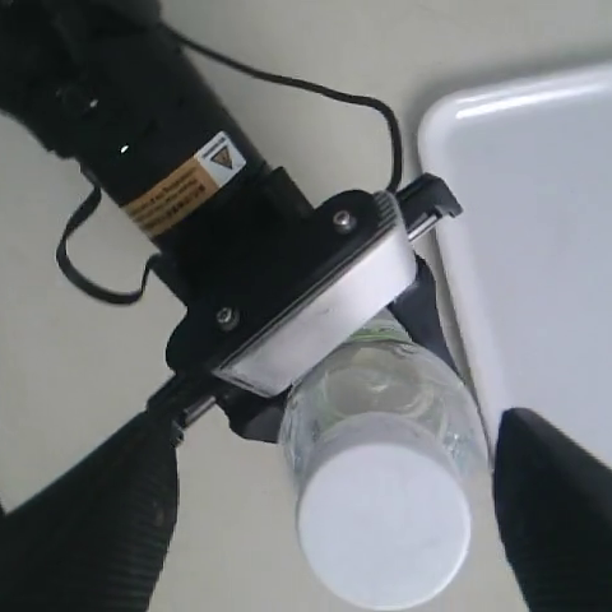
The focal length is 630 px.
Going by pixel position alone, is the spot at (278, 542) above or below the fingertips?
below
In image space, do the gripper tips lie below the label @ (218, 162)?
yes
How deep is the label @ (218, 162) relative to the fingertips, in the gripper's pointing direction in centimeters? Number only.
12.9
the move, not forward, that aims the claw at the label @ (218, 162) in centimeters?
left by 4.1; up by 3.5
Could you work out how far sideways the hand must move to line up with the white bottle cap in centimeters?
right by 1.0
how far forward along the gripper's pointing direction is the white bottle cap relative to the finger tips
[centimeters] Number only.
1.2
